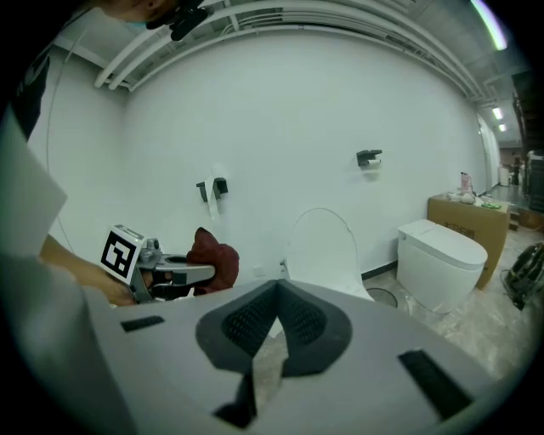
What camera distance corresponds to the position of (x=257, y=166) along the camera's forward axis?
83.7cm

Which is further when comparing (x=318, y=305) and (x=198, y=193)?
(x=198, y=193)

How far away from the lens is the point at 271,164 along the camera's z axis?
0.834 metres

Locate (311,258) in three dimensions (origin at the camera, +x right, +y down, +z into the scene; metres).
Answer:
(0.169, 0.201, 0.583)

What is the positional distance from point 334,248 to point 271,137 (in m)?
0.794

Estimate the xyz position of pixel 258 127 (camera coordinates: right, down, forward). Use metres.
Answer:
(-0.119, -0.621, 0.780)

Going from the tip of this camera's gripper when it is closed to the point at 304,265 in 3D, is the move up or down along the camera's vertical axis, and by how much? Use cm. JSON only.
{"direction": "down", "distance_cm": 18.1}

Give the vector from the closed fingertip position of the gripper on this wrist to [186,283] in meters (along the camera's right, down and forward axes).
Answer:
(-0.139, 0.056, 0.064)

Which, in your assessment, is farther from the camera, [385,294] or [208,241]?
[385,294]

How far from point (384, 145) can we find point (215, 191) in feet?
4.384

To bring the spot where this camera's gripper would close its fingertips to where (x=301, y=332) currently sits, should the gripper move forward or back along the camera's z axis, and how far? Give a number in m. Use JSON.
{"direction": "back", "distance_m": 0.037}

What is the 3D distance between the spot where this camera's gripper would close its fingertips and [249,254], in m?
0.916

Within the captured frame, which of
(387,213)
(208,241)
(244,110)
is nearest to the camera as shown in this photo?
(208,241)

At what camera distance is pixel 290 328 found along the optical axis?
0.267 ft

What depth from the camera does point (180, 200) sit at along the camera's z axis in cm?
88.6

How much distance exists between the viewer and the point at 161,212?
0.906 meters

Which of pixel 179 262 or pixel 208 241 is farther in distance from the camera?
pixel 208 241

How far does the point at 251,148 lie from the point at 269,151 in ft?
0.434

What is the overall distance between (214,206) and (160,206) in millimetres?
626

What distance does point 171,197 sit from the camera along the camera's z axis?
0.881 m

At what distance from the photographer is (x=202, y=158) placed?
825 millimetres

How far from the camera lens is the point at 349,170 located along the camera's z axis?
0.829m

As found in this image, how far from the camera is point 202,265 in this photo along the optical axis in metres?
0.199

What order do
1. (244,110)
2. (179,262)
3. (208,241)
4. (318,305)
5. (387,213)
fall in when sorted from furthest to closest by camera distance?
(387,213) > (244,110) > (208,241) > (179,262) > (318,305)

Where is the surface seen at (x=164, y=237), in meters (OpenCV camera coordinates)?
(-1.021, 0.192, 0.949)

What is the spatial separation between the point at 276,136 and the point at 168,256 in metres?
0.887

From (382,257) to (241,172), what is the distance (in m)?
1.418
